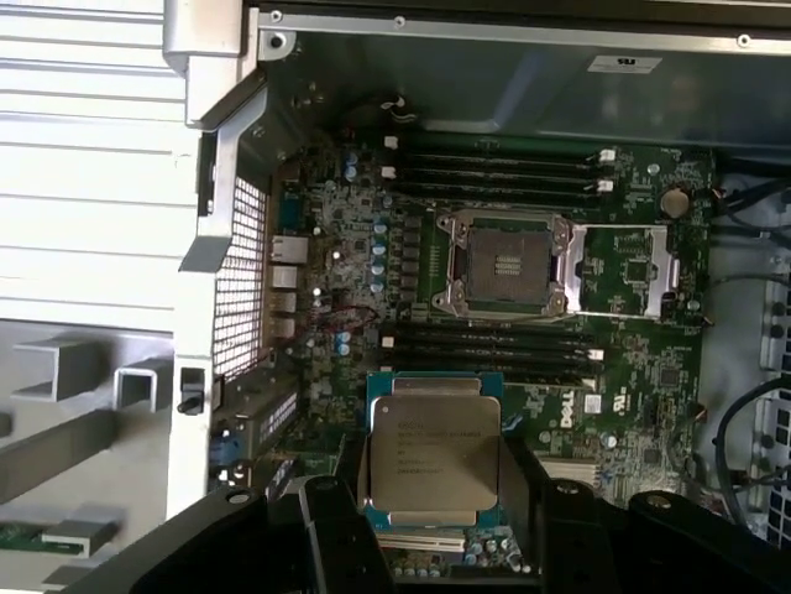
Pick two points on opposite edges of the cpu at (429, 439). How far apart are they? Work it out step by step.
Actual size ≈ 5.0 cm
Opposite edges: (427, 525), (431, 373)
Size in pixels = √((431 − 427)² + (525 − 373)²) = 152 px
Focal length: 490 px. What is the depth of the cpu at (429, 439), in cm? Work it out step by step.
Depth = focal length × actual size ÷ size in pixels = 490 × 5.0 ÷ 152 = 16.1 cm
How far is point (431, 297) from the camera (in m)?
0.35
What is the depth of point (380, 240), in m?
0.35
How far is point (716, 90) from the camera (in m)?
0.25
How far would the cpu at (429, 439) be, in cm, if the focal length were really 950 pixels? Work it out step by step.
Depth = focal length × actual size ÷ size in pixels = 950 × 5.0 ÷ 152 = 31.2 cm
